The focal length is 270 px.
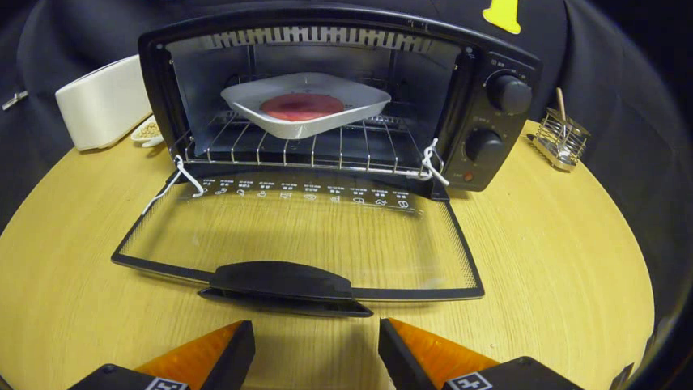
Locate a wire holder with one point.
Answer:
(561, 136)

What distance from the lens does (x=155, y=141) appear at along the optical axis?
11.06 inches

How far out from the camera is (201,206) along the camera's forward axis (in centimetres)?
23.8

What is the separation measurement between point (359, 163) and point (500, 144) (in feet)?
0.446

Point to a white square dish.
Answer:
[302, 104]

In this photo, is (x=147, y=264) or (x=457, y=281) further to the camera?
(x=457, y=281)

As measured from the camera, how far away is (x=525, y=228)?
26.0 centimetres

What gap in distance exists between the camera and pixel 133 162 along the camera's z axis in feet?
0.932

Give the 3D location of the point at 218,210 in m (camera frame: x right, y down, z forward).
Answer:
(-0.125, 0.016, 0.238)

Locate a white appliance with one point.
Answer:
(104,103)

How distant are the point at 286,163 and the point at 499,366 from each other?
0.787ft

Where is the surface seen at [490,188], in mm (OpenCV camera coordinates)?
(191, -13, 316)

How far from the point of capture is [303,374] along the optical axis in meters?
0.129

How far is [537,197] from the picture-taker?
31.6 cm

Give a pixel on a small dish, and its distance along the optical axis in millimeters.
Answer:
[147,133], 310 millimeters

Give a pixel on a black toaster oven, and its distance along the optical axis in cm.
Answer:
[488, 120], 20.1 cm

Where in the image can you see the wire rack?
(294,150)

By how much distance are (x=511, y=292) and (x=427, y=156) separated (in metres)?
0.164

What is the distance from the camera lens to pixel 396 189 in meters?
0.291

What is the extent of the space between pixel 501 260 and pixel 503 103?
0.536ft

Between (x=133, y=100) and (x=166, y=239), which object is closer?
(x=166, y=239)

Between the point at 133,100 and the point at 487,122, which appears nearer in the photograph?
the point at 487,122

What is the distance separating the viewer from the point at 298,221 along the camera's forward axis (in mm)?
239
